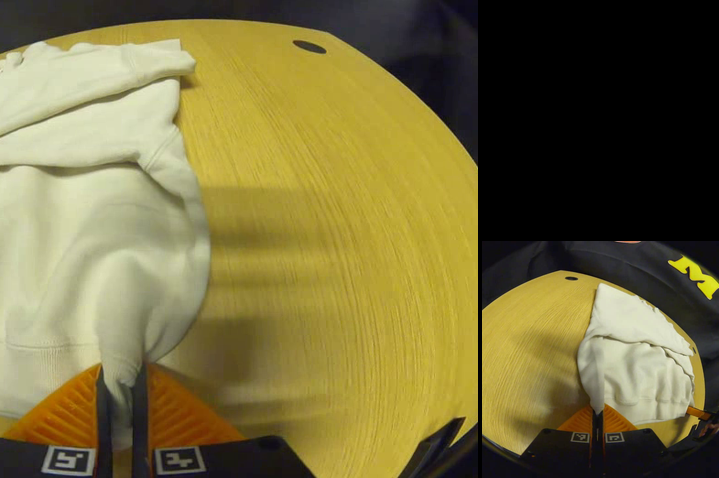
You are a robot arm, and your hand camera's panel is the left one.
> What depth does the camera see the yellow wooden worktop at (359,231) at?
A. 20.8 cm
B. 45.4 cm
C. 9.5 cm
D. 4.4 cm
A
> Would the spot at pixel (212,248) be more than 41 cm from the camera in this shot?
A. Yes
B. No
B
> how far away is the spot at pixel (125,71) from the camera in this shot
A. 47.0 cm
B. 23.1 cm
B
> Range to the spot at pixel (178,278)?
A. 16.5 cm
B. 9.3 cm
A
